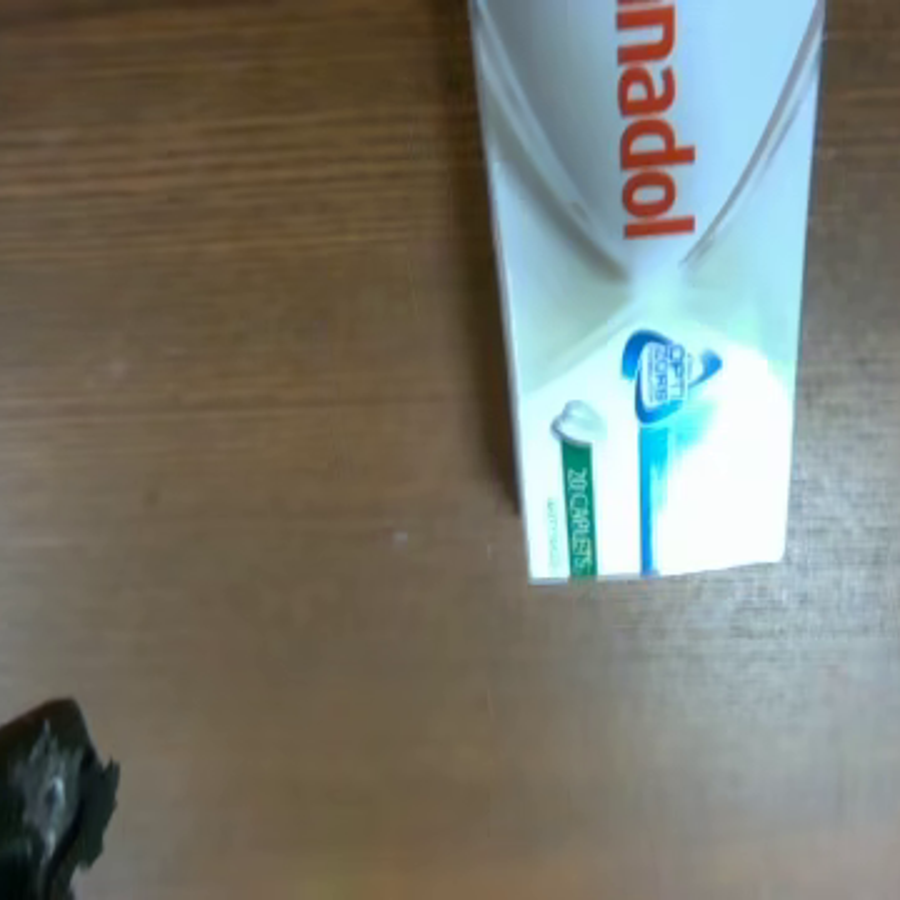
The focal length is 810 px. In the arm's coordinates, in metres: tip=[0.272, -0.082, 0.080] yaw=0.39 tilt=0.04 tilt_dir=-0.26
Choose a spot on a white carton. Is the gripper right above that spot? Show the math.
White carton: pixel (646, 96)
Spot straight below the gripper: (468, 424)
Gap right in the image ≈ 0.026 m
Gap up in the image ≈ 0.067 m
Image right, in the arm's axes = (cos(yaw), sin(yaw)) = (cos(0.39), sin(0.39)) = (0.925, 0.380)
Image up, in the arm's axes = (-sin(yaw), cos(yaw)) = (-0.380, 0.925)
Move = gap right · image right + gap up · image up = 0.026 · (0.925, 0.380) + 0.067 · (-0.380, 0.925) = (-0.001, 0.072) m
Goal = tip + move = (0.272, -0.082) + (-0.001, 0.072) = (0.271, -0.010) m
Distance to move = √((-0.001)² + 0.072²) = 0.072 m
Lined up (within 0.02 m)? 0.072 ≥ 0.02, so no
